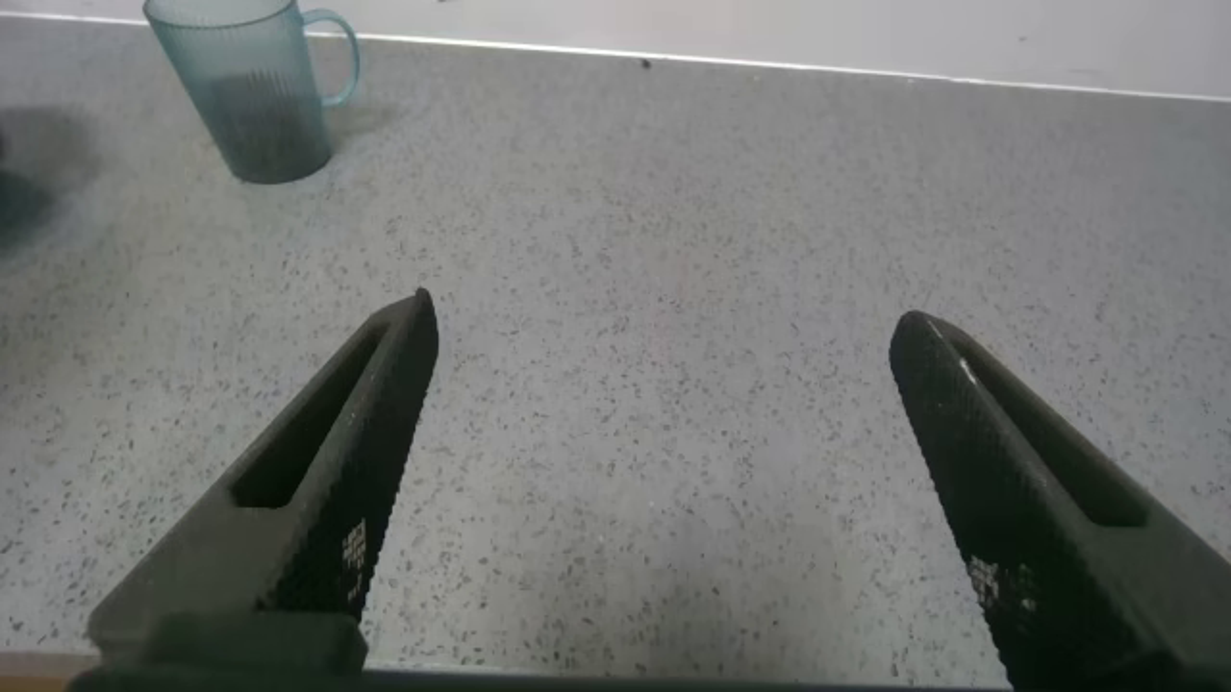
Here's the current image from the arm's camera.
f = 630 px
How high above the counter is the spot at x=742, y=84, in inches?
0.0 inches
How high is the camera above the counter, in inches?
10.2 inches
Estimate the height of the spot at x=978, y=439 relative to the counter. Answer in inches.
7.3 inches
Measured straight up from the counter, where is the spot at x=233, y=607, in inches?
7.6 inches
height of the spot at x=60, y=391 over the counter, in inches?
0.0 inches
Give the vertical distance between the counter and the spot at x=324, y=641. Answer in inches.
7.7 inches
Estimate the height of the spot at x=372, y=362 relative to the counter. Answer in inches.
7.2 inches
